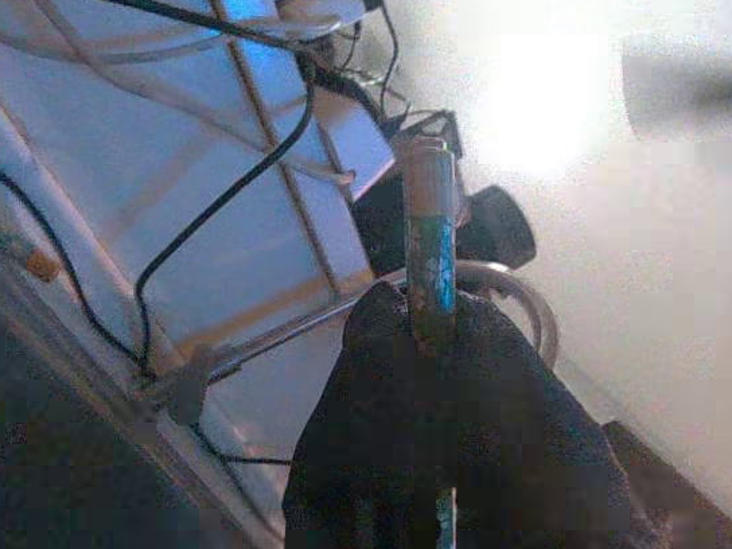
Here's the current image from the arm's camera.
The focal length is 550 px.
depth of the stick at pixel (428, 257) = 78 mm
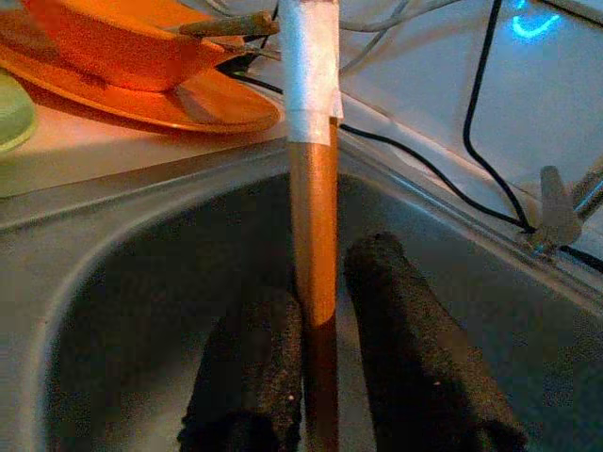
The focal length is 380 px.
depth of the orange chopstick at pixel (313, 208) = 75 mm
